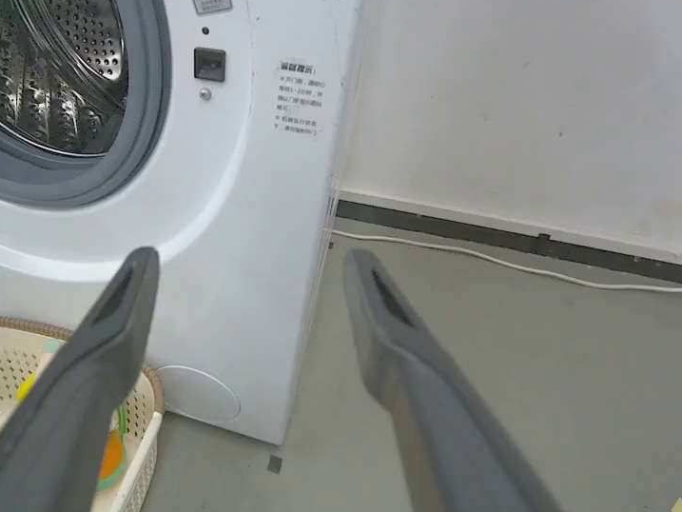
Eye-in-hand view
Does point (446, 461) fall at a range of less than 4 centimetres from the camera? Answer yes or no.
No
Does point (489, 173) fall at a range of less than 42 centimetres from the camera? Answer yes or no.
No
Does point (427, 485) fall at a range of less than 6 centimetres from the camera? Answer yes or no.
No
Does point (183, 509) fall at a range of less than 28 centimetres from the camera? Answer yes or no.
No
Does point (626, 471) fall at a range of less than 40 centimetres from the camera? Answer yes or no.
No
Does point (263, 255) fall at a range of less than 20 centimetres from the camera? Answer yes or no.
No
